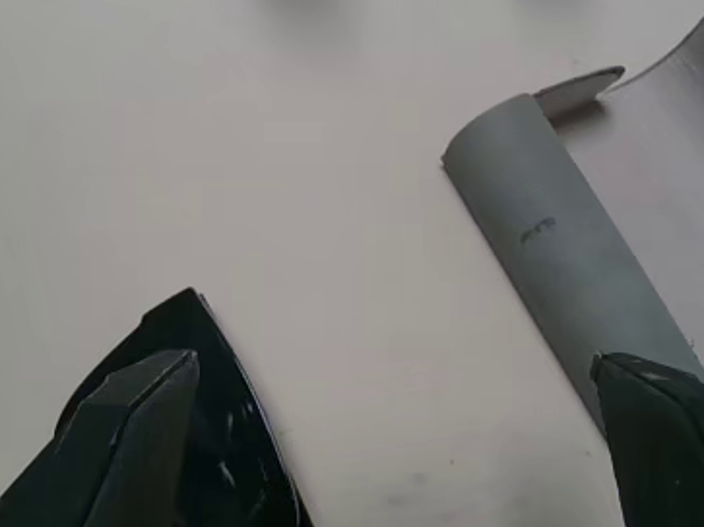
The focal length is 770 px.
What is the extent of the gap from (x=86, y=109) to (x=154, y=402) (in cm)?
13.1

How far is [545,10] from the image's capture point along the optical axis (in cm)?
25.0

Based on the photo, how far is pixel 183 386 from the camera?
113 mm

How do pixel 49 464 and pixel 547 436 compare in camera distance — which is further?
pixel 547 436

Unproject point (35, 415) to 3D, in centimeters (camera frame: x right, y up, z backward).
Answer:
(-7.6, -3.6, -17.8)

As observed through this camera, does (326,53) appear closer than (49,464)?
No

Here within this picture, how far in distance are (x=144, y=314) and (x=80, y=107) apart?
0.201 feet

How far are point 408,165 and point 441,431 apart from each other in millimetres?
75

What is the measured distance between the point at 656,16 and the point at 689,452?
20.1 cm

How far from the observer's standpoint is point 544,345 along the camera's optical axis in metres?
0.210

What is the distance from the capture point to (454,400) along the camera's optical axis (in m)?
0.201

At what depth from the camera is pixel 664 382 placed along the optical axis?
0.362 feet

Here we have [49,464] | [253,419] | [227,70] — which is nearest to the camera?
[49,464]

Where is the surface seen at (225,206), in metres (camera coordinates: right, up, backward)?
(-0.034, 0.015, -0.207)

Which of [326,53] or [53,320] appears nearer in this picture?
[53,320]

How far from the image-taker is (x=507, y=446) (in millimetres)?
199

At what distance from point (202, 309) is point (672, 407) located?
0.397ft

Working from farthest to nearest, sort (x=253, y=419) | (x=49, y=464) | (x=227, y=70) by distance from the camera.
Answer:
(x=227, y=70), (x=253, y=419), (x=49, y=464)

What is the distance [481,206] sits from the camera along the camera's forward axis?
0.705 ft

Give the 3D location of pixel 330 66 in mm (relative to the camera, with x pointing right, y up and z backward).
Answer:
(-6, 57, -228)

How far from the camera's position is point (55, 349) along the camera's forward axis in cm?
18.4

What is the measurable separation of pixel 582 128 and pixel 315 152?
8.2 centimetres

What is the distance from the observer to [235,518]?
17.5 cm
